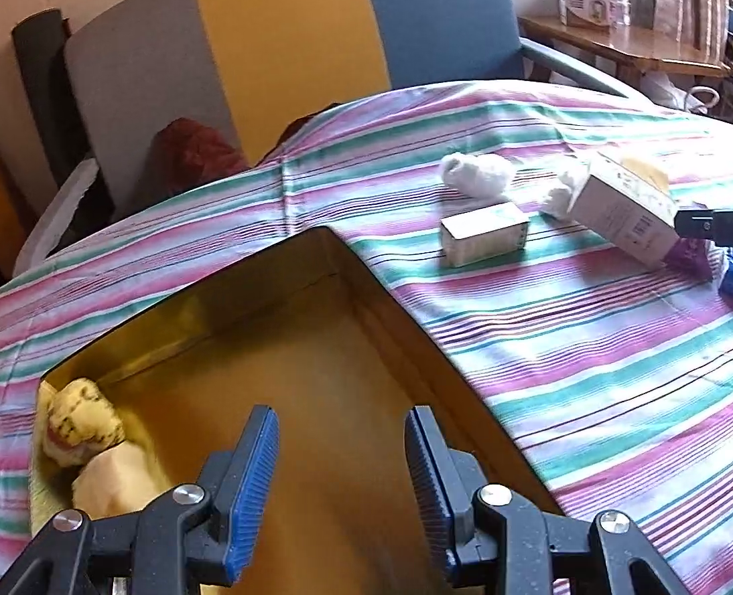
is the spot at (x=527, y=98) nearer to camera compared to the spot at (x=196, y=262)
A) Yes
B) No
B) No
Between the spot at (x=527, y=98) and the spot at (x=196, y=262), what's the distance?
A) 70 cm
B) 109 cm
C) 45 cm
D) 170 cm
C) 45 cm
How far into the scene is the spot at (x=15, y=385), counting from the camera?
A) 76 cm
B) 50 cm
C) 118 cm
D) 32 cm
D) 32 cm
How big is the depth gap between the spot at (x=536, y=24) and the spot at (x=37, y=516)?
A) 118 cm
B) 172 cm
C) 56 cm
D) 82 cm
D) 82 cm
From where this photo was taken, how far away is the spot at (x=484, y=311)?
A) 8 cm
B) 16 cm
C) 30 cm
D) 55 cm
C) 30 cm
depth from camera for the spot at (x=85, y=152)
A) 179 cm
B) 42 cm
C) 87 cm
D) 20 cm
C) 87 cm
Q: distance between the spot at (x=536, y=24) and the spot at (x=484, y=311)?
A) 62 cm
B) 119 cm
B) 119 cm
